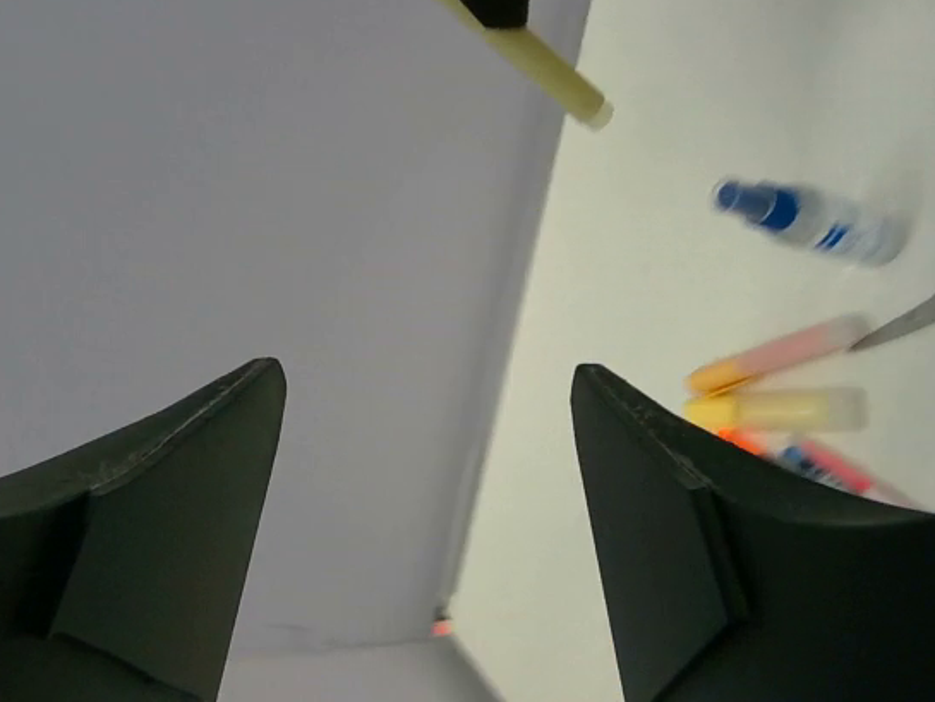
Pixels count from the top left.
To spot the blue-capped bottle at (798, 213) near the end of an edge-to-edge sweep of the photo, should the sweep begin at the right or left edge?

left

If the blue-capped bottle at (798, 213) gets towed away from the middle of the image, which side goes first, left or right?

right

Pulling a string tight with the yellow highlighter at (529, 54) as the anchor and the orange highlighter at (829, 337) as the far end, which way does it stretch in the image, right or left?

right

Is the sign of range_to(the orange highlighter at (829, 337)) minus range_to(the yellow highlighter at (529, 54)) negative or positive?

positive

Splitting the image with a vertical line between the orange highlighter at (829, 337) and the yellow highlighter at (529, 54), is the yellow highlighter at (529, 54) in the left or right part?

left

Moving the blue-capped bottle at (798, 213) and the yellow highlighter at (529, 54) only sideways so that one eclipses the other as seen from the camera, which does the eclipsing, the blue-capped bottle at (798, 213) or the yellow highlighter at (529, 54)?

the yellow highlighter

